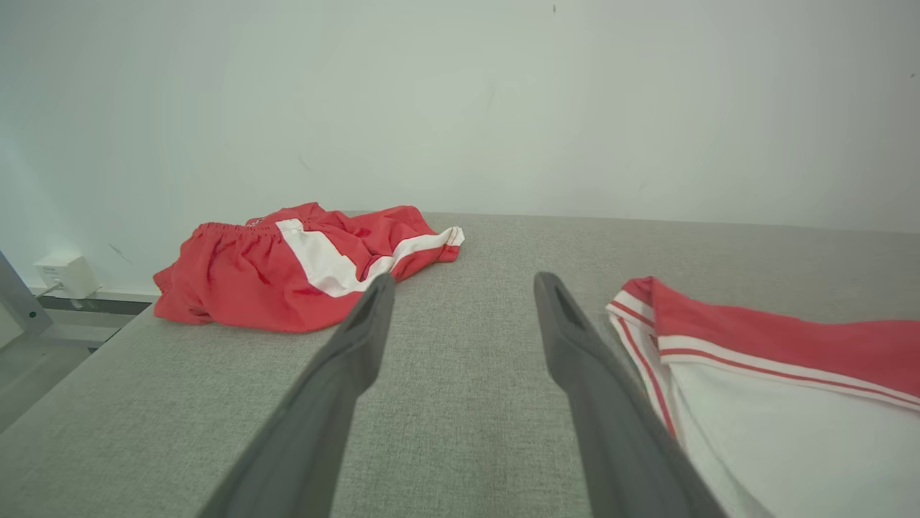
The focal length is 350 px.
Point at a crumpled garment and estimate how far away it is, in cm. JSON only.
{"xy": [288, 267], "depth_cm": 30.1}
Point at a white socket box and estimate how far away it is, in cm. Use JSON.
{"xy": [65, 274], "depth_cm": 70.0}
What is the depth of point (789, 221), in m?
0.601
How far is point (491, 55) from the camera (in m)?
0.512
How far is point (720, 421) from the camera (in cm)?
19.6
